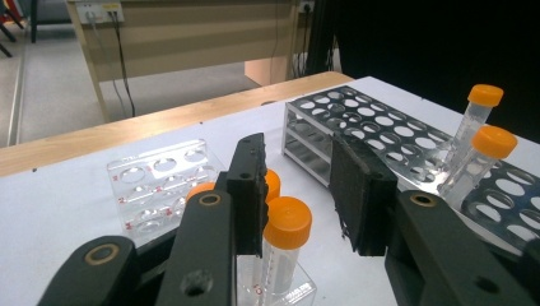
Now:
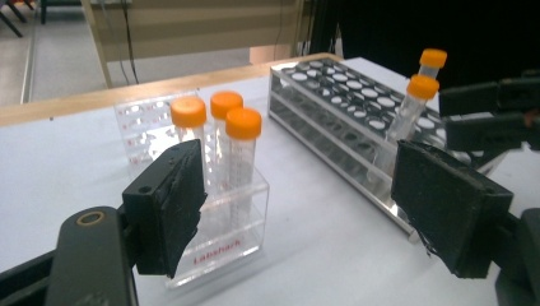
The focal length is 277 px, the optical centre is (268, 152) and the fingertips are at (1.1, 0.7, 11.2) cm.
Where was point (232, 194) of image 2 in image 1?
[276, 304]
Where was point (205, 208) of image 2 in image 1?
out of view
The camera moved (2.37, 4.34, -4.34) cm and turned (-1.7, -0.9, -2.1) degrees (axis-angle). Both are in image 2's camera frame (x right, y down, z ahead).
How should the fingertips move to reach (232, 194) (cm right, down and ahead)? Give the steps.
Same point in image 1: (276, 304)
Lens distortion: small
Without the rotation = (276, 304) rotated by (1.7, 0.9, 2.1) degrees = (275, 294)
Parallax in y = 294 - 194 = 100 px
Pixels from centre = 294 - 152 = 142 px
Depth = (focal length * move down - pixels from centre * move ahead) / parallax = (277 * 4.34 - 142 * (-4.34)) / 100 = (1202.18 - (-616.28)) / 100 = 1818.46 / 100 = 18.2 cm
Right of the camera = (x - centre x) * depth / focal length = (232 - 268) * 18.2 / 277 = -2.4 cm
Down from the camera = (y - centre y) * depth / focal length = (194 - 152) * 18.2 / 277 = 2.8 cm
From the fingertips = (right, down, depth) - fingertips = (-2.4, 2.8, 18.2) - (1.1, 0.7, 11.2) = (-3.5, 2.1, 7.0) cm
Is that point where the fingertips would close? no
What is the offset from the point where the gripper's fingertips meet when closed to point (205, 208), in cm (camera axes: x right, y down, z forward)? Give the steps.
Same point in image 1: out of view, so can't triangulate
Depth ~ 16.9 cm
Right of the camera = (x - centre x) * depth / focal length = (205 - 268) * 16.9 / 277 = -3.8 cm
Down from the camera = (y - centre y) * depth / focal length = (208 - 152) * 16.9 / 277 = 3.4 cm
From the fingertips = (right, down, depth) - fingertips = (-3.8, 3.4, 16.9) - (1.1, 0.7, 11.2) = (-4.9, 2.7, 5.7) cm
Is that point where the fingertips would close? no
